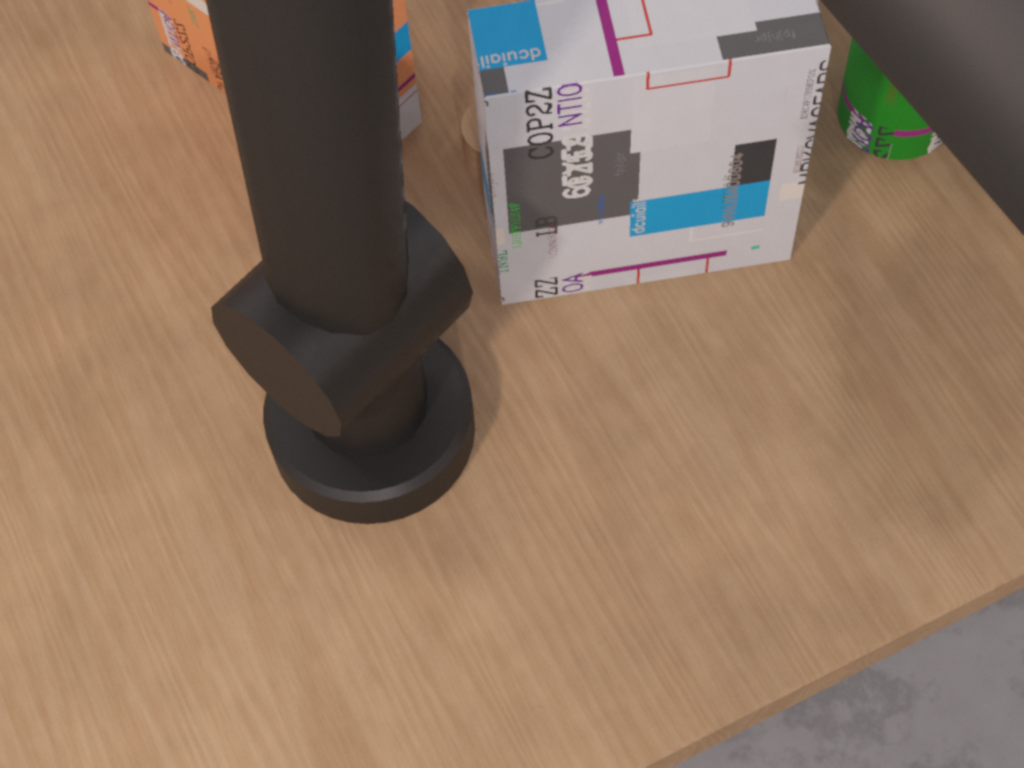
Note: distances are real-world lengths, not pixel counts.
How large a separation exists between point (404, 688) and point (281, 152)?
320 millimetres

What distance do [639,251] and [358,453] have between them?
7.43 inches

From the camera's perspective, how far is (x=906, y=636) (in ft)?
2.765

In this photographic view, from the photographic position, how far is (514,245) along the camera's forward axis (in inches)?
34.82

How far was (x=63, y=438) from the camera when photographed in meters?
0.906

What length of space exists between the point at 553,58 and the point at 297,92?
231mm

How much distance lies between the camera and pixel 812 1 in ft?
2.604

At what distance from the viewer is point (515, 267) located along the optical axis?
90.3 centimetres

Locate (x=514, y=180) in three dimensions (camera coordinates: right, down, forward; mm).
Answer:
(1, -100, 834)

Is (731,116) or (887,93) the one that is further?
(887,93)

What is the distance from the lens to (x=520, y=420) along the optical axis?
90.1cm

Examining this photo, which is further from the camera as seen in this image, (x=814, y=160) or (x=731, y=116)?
(x=814, y=160)

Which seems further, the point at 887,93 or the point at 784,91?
the point at 887,93

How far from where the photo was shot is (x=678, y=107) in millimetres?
804

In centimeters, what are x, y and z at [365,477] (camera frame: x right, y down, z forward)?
(-7.3, 4.7, 84.9)

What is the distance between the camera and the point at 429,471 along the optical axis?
85.1 centimetres

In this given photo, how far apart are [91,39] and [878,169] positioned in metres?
0.478
